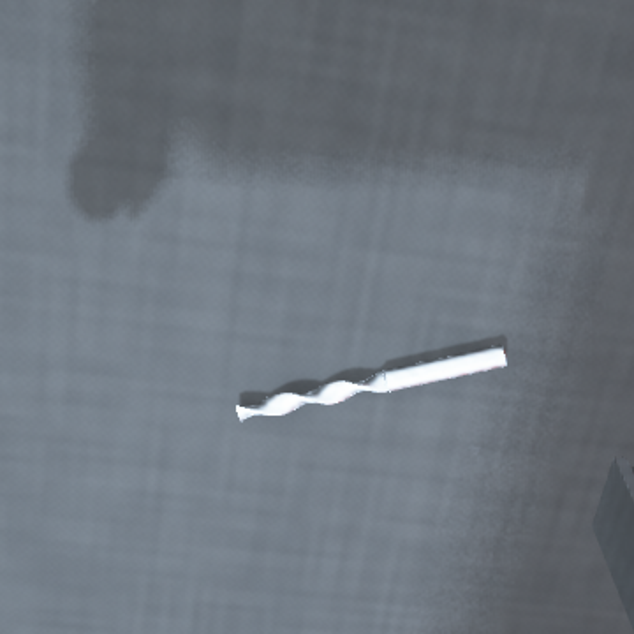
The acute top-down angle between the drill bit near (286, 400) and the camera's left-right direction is 12°.
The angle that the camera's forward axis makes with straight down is 20°.
